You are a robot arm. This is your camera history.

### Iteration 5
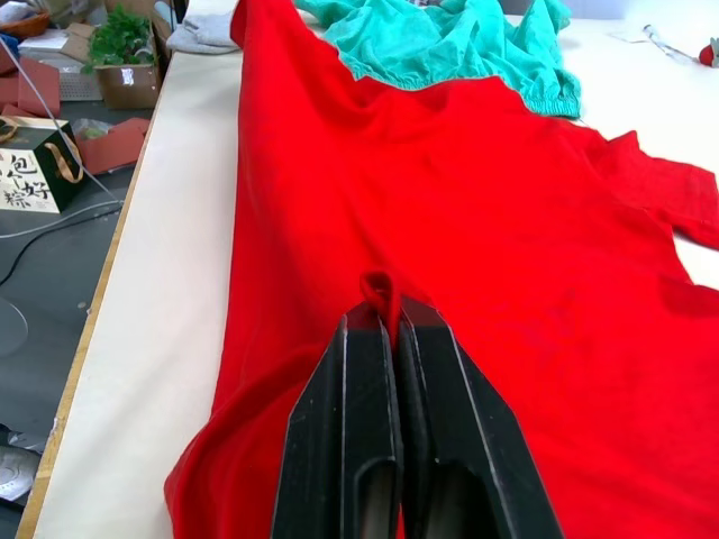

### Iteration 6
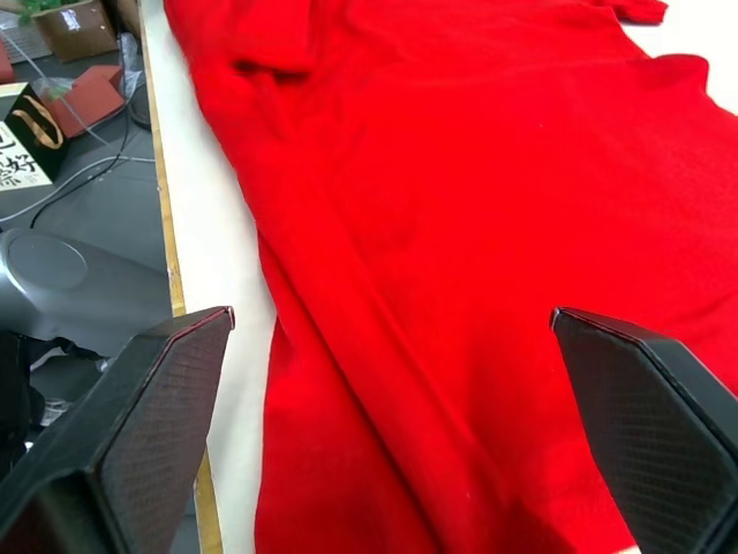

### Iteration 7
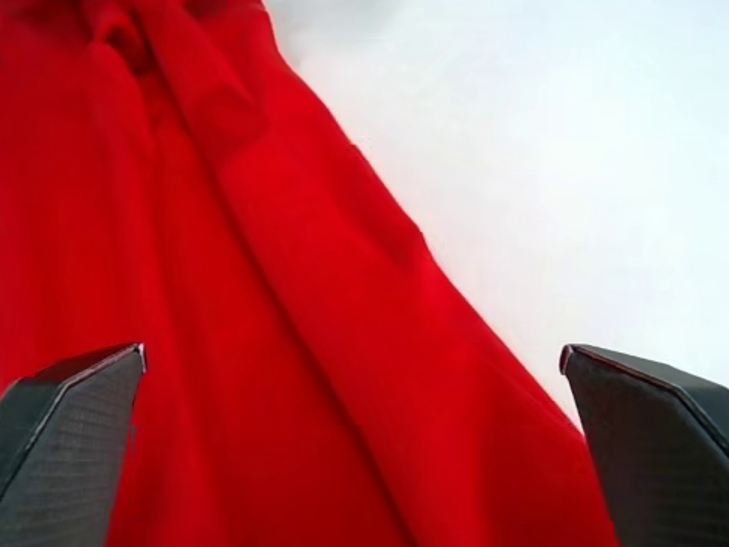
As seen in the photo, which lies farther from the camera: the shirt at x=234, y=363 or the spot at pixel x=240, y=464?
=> the shirt at x=234, y=363
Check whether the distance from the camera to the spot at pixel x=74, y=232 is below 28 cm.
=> yes
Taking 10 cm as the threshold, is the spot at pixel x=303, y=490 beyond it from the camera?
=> yes
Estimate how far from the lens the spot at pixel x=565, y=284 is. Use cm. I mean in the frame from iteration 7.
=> 18.0 cm
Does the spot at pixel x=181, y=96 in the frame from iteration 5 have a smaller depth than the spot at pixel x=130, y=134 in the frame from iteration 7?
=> no
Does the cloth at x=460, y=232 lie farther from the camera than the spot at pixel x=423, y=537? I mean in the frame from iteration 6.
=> yes
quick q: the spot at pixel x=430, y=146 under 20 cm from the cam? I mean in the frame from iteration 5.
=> no
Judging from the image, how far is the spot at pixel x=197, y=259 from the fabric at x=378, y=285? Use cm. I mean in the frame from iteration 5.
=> 16.2 cm
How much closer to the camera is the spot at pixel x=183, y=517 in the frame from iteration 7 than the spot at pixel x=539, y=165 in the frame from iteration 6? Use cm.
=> 6.8 cm
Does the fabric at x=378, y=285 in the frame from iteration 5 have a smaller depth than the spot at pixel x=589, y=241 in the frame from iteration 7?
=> yes
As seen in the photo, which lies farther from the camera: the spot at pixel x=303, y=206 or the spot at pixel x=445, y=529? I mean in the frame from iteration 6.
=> the spot at pixel x=303, y=206
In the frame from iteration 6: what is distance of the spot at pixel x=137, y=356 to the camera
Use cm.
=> 6.9 cm
